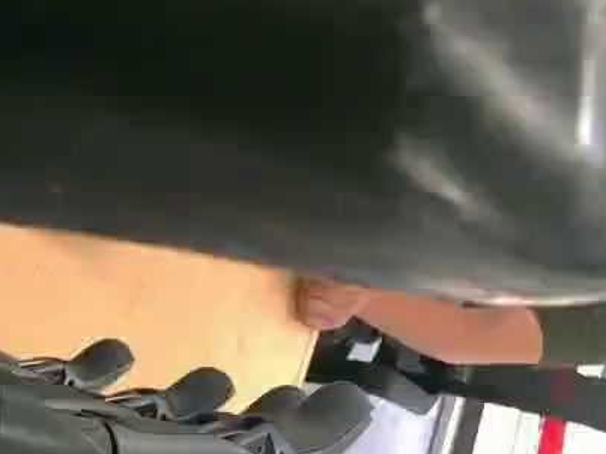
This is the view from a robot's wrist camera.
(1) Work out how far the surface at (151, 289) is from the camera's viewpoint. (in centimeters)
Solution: 52.3 cm
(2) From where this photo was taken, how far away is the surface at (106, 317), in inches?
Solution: 19.0 in
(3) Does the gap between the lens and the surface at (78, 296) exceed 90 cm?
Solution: no
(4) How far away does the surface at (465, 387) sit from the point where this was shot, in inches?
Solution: 48.2 in
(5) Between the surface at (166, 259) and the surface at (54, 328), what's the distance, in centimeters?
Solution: 12.1 cm
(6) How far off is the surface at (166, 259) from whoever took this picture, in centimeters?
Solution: 53.7 cm
